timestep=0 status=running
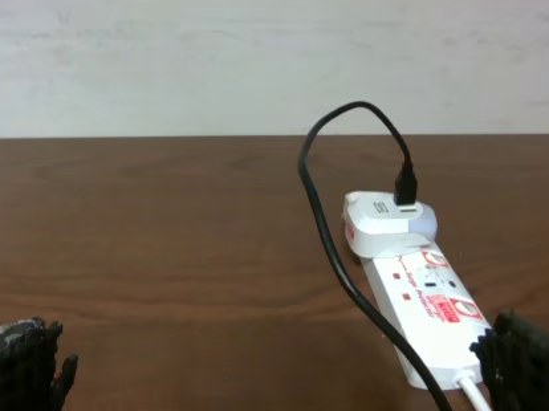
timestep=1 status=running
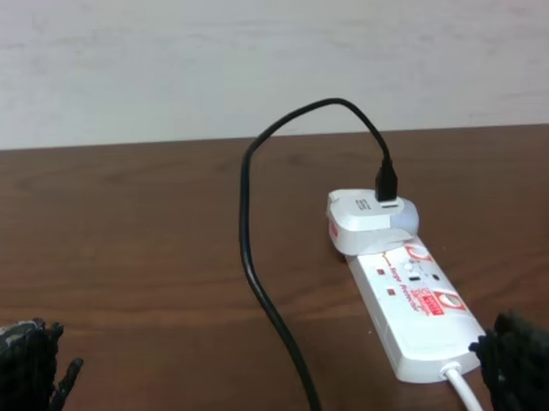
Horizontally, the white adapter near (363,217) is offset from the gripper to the right.
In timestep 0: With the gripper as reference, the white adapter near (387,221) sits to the right.
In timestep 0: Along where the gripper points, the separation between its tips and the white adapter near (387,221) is 22 cm.
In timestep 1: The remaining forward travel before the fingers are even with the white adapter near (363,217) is 23 cm.
